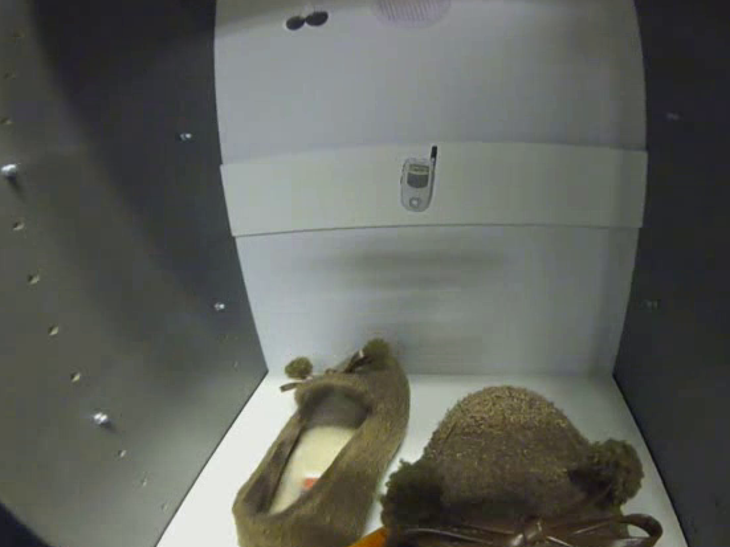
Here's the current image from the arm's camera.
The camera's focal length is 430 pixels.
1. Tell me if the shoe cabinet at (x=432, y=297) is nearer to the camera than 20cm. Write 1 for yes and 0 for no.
0
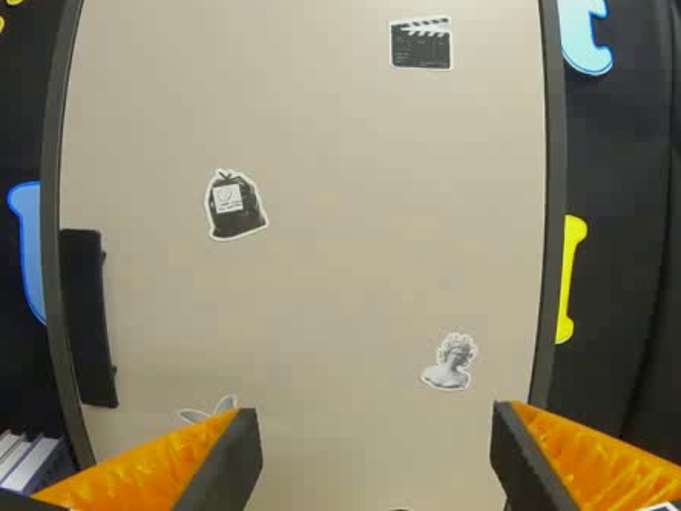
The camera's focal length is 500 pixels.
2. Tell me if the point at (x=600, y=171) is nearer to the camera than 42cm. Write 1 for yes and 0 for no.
0
